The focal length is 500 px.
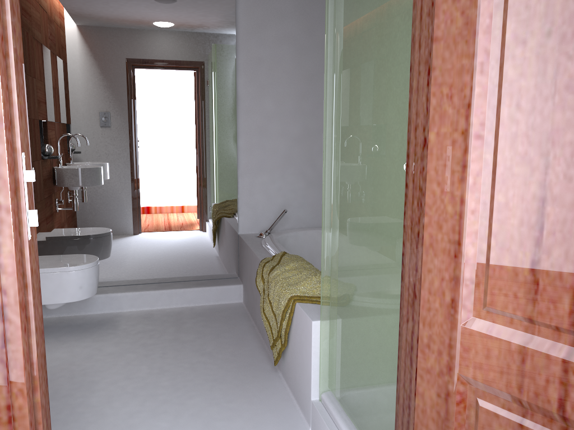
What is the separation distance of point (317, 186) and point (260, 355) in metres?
1.47

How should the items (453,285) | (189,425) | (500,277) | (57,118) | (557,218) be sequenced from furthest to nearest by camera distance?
(57,118) > (189,425) > (453,285) > (500,277) > (557,218)

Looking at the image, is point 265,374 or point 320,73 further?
point 320,73

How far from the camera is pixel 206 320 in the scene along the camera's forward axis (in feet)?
10.3

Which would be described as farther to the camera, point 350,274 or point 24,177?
point 350,274

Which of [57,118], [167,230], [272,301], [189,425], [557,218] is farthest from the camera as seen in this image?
[167,230]

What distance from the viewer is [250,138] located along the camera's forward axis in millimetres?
3510

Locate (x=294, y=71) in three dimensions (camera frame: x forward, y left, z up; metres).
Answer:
(3.52, -0.05, 1.01)

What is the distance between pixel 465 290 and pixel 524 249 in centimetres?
13

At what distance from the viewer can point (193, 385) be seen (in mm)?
2319

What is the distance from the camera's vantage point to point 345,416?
177 centimetres

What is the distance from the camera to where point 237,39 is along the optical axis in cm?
338

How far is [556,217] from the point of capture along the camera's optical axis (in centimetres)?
73

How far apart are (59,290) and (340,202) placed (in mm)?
1800

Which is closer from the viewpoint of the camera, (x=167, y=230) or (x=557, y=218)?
(x=557, y=218)

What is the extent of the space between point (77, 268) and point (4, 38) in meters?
2.22

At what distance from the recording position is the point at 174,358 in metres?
2.60

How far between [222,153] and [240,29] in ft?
2.78

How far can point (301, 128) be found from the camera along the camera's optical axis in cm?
359

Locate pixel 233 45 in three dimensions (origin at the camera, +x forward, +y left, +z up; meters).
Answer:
(3.36, 0.36, 1.15)

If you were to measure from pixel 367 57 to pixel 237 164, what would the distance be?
2105mm

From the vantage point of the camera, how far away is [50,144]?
125 inches

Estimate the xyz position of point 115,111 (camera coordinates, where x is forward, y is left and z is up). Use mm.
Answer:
(3238, 1119, 674)
